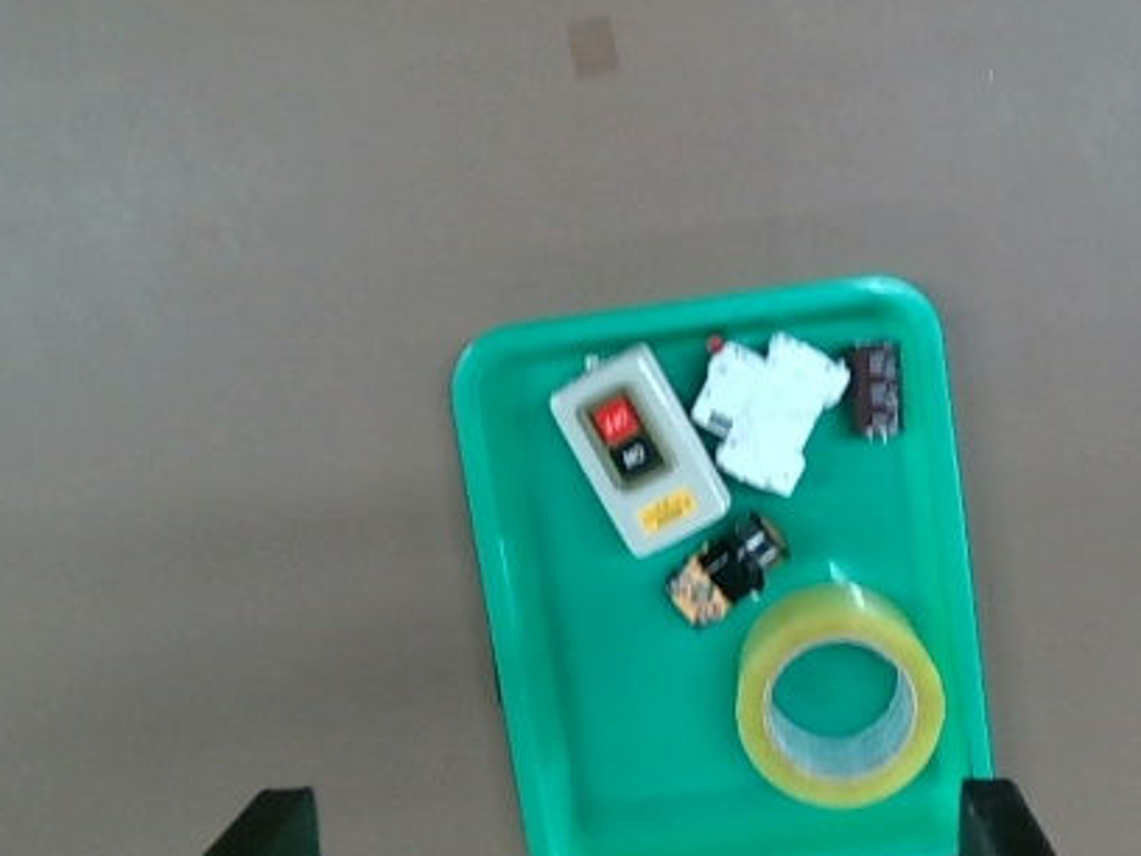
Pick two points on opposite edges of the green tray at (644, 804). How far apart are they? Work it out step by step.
Actual span ≈ 26.2 cm
Opposite edges: (491, 624), (965, 561)
Apparent span = sqrt((965 - 491)^2 + (624 - 561)^2) = 478 px
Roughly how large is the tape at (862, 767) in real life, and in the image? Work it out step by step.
Actual span ≈ 11.6 cm
Opposite edges: (786, 600), (883, 796)
Apparent span = sqrt((883 - 786)^2 + (796 - 600)^2) = 219 px
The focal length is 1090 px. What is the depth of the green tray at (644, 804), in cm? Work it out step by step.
Distance from the camera = focal length * actual span / apparent span = 1090 * 26.2 / 478 = 59.7 cm
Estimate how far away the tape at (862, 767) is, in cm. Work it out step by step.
Distance from the camera = focal length * actual span / apparent span = 1090 * 11.6 / 219 = 57.7 cm
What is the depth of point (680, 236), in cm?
59.6
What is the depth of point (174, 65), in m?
0.586
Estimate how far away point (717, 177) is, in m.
0.592
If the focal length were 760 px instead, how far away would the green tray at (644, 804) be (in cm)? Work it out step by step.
Distance from the camera = focal length * actual span / apparent span = 760 * 26.2 / 478 = 41.7 cm
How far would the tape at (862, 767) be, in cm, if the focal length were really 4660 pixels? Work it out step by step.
Distance from the camera = focal length * actual span / apparent span = 4660 * 11.6 / 219 = 246.8 cm
